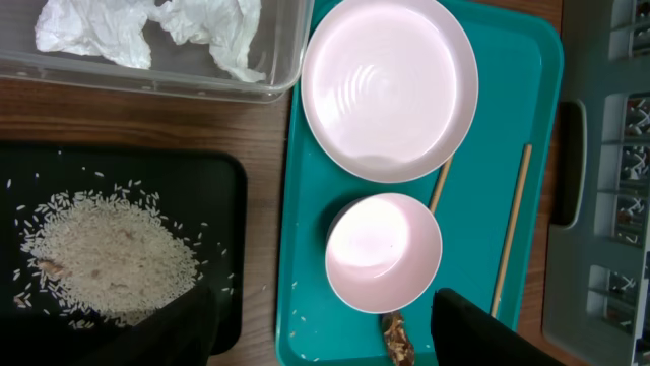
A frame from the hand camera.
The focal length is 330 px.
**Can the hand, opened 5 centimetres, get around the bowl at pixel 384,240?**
No

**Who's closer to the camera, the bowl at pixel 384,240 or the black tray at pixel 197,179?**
black tray

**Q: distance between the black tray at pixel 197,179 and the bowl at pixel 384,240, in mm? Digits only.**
202

